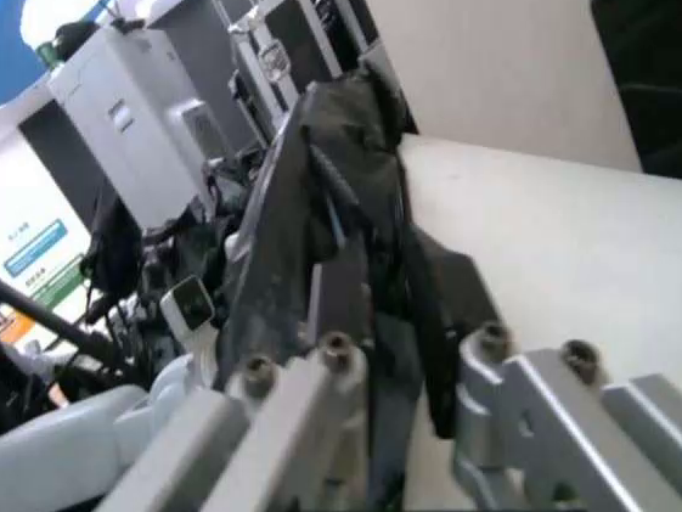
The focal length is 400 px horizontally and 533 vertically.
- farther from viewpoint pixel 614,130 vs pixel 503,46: pixel 503,46
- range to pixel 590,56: 0.450 m
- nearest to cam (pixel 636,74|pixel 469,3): pixel 636,74
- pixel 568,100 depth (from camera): 0.502 m
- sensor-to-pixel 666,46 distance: 0.333 m
